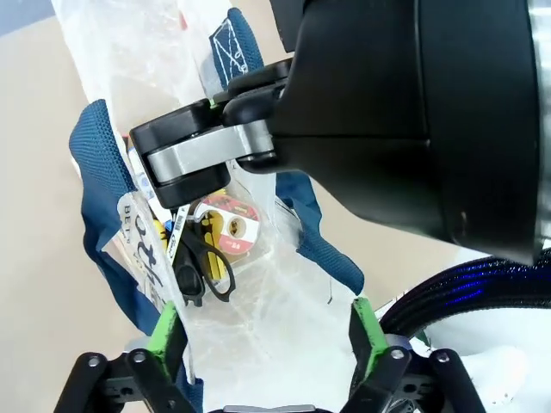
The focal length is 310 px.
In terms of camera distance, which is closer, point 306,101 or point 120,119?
point 306,101

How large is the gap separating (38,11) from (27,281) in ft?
1.19

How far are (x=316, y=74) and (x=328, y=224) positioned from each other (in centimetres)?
42.9

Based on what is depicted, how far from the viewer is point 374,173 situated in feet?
0.22

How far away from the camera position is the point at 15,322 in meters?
0.29

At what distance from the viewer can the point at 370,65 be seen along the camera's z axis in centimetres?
5.8

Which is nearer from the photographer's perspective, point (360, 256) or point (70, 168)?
point (70, 168)

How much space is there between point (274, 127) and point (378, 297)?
0.54 m

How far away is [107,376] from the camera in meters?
0.08

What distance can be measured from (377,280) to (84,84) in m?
0.57

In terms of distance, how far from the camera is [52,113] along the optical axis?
0.31 meters

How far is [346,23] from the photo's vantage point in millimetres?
60

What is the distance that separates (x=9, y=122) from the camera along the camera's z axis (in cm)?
28.2

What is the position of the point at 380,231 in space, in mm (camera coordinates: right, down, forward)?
(201, 32, 540)

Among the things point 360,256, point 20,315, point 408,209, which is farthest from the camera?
point 360,256

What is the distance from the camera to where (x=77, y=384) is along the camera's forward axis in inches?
2.98

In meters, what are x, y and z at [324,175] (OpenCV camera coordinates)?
(0.015, -0.010, 0.082)

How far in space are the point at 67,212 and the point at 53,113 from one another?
0.416 ft

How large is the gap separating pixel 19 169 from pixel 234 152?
0.36 m

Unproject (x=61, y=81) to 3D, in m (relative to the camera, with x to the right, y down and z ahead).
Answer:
(-0.262, -0.167, 0.309)

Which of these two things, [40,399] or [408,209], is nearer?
[408,209]

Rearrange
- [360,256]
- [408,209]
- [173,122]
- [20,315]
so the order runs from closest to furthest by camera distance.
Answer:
[408,209] < [173,122] < [20,315] < [360,256]

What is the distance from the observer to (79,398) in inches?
2.75
